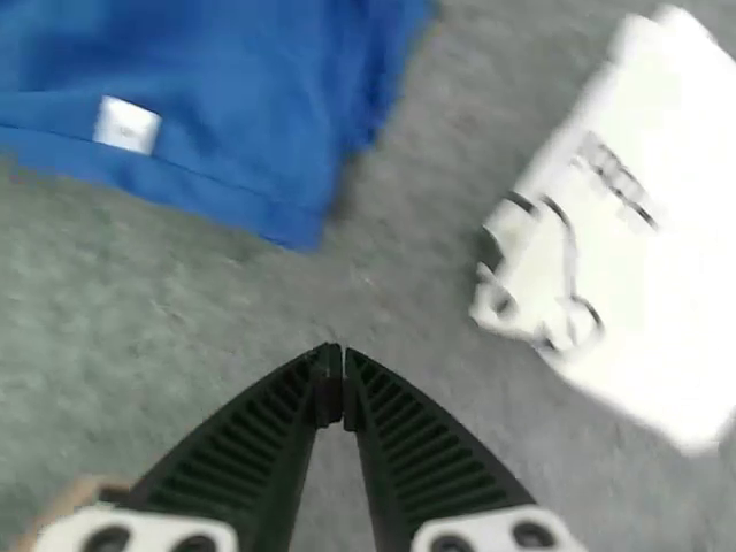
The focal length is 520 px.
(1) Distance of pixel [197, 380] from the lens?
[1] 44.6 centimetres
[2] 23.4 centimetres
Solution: 2
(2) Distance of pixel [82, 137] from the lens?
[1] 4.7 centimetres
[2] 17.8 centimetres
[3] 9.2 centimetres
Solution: 2
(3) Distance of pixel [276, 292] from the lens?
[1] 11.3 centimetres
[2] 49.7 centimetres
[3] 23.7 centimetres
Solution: 3
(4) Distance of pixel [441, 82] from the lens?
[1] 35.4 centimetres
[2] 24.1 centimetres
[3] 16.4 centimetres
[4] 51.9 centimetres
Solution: 2
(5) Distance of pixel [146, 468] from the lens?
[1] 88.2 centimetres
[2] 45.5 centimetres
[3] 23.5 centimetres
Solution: 3
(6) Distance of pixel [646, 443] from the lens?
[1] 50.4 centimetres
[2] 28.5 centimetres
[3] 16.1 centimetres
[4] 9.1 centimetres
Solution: 2
